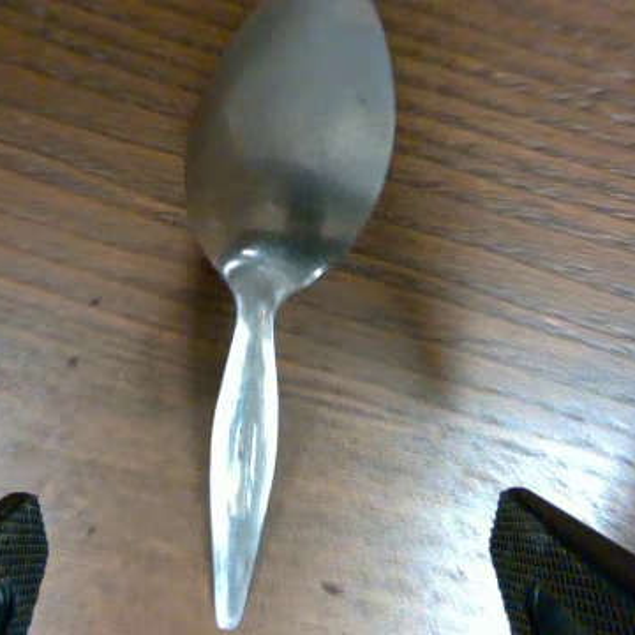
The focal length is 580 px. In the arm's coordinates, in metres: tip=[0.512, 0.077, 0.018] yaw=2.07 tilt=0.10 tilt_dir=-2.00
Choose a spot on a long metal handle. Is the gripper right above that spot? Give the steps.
Long metal handle: at (246, 420)
Spot straight below the gripper: (272, 471)
Gap right in the image ≈ -0.005 m
Gap up in the image ≈ 0.012 m
Image right, in the arm's axes = (cos(yaw), sin(yaw)) = (cos(2.07), sin(2.07)) = (-0.479, 0.878)
Image up, in the arm's axes = (-sin(yaw), cos(yaw)) = (-0.878, -0.479)
Move = gap right · image right + gap up · image up = -0.005 · (-0.479, 0.878) + 0.012 · (-0.878, -0.479) = (-0.008, -0.010) m
New position = tip + move = (0.512, 0.077) + (-0.008, -0.010) = (0.504, 0.067) m
Length of the move = √((-0.008)² + (-0.010)²) = 0.013 m
Lined up (within 0.02 m)? 0.013 < 0.02, so yes
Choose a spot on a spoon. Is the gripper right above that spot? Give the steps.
Spoon: at (290, 152)
Spot straight below the gripper: (272, 471)
Gap right in the image ≈ 0.003 m
Gap up in the image ≈ 0.059 m
Image right, in the arm's axes = (cos(yaw), sin(yaw)) = (cos(2.07), sin(2.07)) = (-0.479, 0.878)
Image up, in the arm's axes = (-sin(yaw), cos(yaw)) = (-0.878, -0.479)
Move = gap right · image right + gap up · image up = 0.003 · (-0.479, 0.878) + 0.059 · (-0.878, -0.479) = (-0.053, -0.026) m
New position = tip + move = (0.512, 0.077) + (-0.053, -0.026) = (0.459, 0.051) m
Length of the move = √((-0.053)² + (-0.026)²) = 0.059 m
Lined up (within 0.02 m)? 0.059 ≥ 0.02, so no
